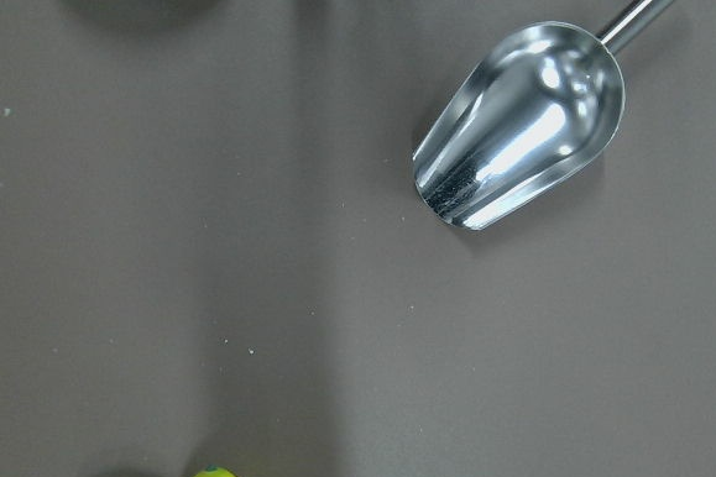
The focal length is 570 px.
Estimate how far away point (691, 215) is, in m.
0.40
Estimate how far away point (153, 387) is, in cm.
40.5
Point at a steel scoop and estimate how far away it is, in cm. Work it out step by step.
Pixel: (519, 127)
Endpoints: (520, 31), (616, 127)
Size in pixels = sqrt((616 - 520)^2 + (127 - 31)^2) = 136 px
Physical size: about 8.7 cm
Distance from the camera = focal length * physical size / size in pixels = 570 * 8.7 / 136 = 36.5 cm
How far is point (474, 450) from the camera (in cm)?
40.0
